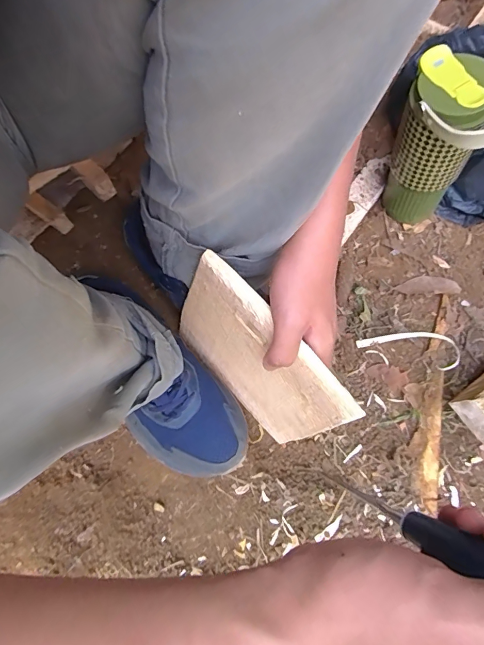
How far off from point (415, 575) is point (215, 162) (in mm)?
215

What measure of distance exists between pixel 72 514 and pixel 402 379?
424 millimetres

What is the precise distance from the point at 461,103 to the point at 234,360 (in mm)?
346

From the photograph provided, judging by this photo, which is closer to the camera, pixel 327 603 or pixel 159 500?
pixel 327 603

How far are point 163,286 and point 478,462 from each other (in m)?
0.423

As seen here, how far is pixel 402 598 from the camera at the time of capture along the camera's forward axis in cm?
14.9

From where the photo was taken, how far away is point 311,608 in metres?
0.164

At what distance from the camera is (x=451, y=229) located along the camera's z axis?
0.572 meters

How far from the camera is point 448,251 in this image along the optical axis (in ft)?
1.849

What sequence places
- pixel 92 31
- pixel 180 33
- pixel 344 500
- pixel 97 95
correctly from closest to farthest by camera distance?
1. pixel 180 33
2. pixel 92 31
3. pixel 97 95
4. pixel 344 500

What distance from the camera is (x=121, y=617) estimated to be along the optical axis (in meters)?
0.167

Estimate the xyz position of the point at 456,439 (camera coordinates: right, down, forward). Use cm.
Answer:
(26.3, 14.3, 47.9)

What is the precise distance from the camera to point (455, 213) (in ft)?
1.895

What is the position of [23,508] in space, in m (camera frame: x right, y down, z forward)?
(-0.249, 0.211, 0.446)

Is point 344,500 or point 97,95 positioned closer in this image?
point 97,95

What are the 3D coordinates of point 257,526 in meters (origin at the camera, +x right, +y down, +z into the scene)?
(0.018, 0.230, 0.442)

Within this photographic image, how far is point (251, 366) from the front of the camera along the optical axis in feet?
1.304

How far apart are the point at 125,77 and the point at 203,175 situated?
0.068 m

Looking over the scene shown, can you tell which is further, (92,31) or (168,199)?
(168,199)

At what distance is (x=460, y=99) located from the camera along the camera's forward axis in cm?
39.1

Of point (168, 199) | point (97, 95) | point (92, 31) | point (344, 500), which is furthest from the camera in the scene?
point (344, 500)

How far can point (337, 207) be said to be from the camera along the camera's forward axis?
0.298m

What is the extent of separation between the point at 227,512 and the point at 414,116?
0.481 m
